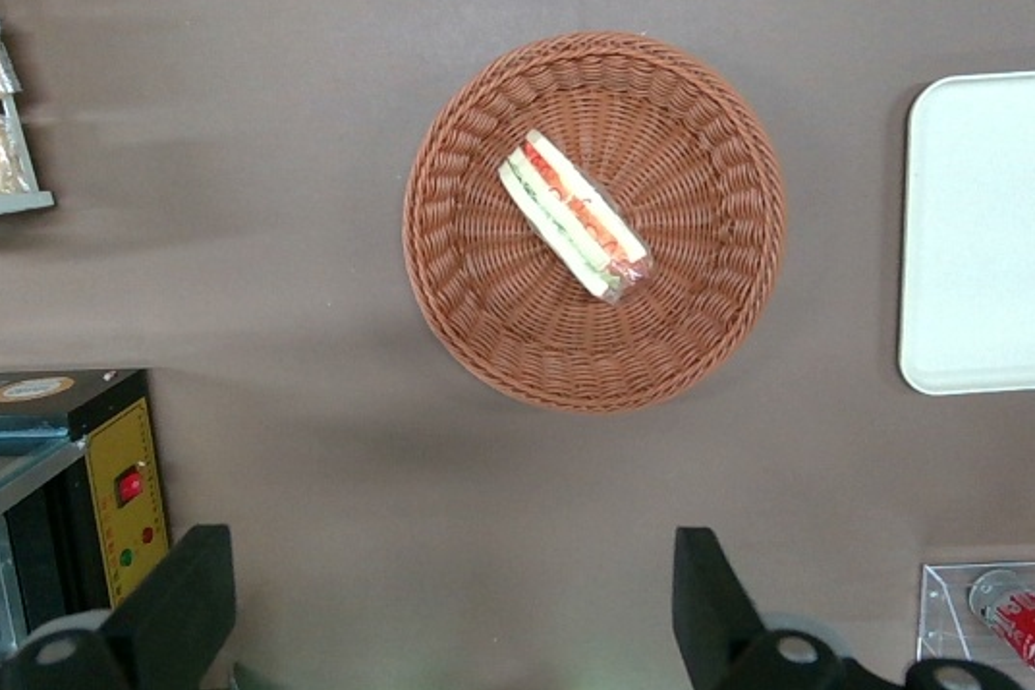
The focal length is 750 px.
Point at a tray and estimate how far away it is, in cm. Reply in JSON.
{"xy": [1014, 298], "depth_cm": 62.8}
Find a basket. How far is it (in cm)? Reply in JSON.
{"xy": [649, 122], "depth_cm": 59.4}
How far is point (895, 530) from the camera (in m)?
0.676
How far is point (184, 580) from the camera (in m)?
0.127
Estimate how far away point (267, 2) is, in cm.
59.5
